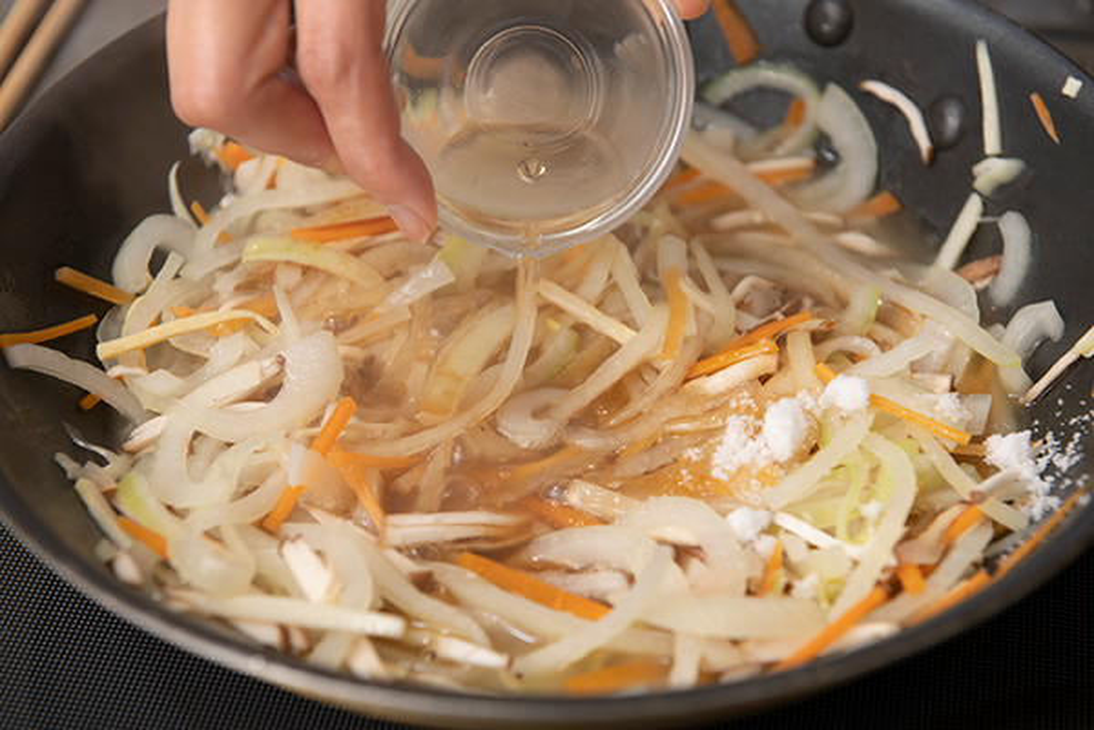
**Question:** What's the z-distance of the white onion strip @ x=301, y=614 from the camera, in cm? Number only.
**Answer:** 24.0

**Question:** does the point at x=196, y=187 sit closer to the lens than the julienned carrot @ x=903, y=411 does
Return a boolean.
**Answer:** false

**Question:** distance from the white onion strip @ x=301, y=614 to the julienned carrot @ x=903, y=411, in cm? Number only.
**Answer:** 14.5

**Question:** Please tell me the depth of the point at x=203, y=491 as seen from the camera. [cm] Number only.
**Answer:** 26.3

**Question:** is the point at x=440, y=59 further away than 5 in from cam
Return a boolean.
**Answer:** true

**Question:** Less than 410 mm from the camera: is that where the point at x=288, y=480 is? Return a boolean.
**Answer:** true

